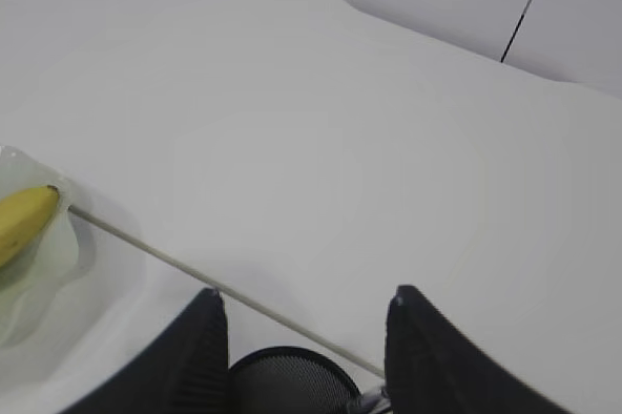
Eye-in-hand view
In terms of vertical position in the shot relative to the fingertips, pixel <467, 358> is further down.
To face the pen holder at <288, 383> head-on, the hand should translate 8 millimeters left and 160 millimeters down.
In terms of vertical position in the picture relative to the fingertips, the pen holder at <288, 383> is further down.
